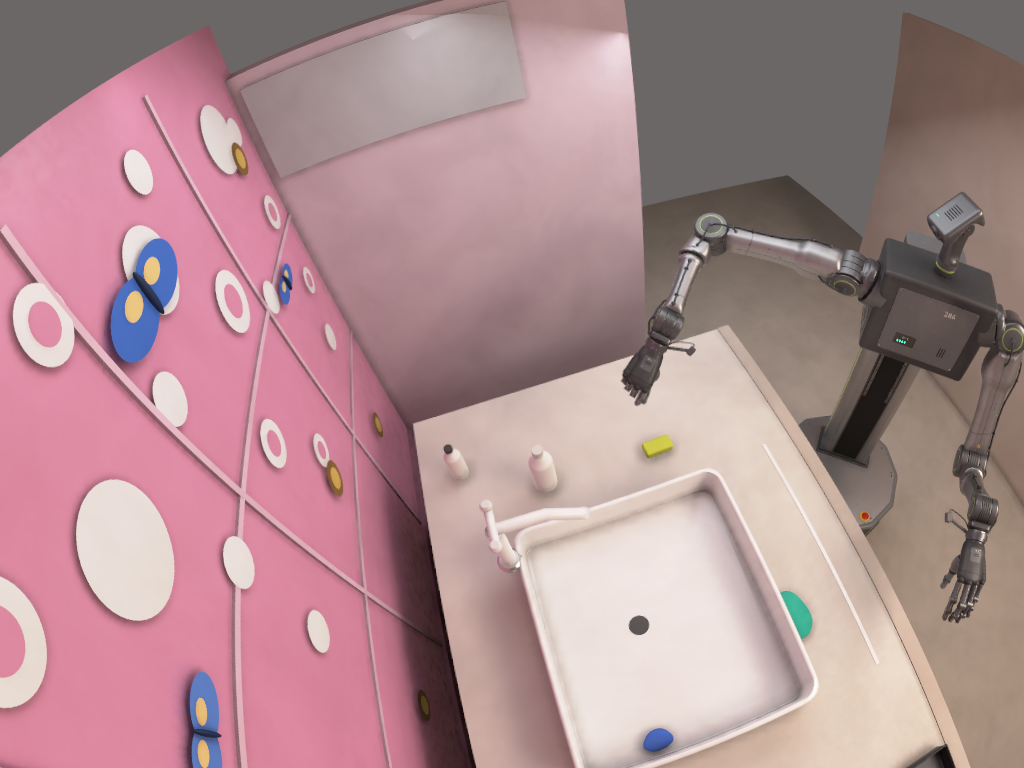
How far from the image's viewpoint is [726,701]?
107.7 cm

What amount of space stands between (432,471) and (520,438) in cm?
32.0

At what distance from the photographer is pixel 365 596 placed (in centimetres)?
136.2

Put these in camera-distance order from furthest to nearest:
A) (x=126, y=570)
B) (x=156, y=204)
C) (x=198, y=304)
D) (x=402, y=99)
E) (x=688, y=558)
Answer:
(x=402, y=99)
(x=688, y=558)
(x=198, y=304)
(x=156, y=204)
(x=126, y=570)

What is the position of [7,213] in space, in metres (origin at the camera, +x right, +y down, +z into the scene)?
(-0.678, -0.229, 0.437)

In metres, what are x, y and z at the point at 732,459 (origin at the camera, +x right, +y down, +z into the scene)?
(0.700, 0.240, 1.541)

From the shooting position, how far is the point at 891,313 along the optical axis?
45.29 inches

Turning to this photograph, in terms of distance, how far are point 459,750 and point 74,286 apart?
187.5cm

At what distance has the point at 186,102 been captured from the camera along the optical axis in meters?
1.017

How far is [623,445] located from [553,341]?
3.035 ft

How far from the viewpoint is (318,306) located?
5.889 ft

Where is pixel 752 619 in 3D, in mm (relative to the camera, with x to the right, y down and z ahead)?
(647, 634, 1199)

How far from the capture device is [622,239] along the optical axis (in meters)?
2.123

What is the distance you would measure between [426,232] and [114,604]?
1.656m

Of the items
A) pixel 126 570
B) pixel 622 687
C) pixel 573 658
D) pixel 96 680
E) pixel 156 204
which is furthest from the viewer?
pixel 573 658

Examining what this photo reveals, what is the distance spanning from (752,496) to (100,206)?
1.761 m

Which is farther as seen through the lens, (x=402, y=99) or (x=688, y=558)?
(x=402, y=99)

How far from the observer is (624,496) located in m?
1.407

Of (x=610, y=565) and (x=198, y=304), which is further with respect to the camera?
(x=610, y=565)

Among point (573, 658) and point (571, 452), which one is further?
point (571, 452)

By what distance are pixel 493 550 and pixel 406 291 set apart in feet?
4.146

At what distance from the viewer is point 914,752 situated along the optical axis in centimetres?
83.1

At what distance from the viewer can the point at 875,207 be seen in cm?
239.6
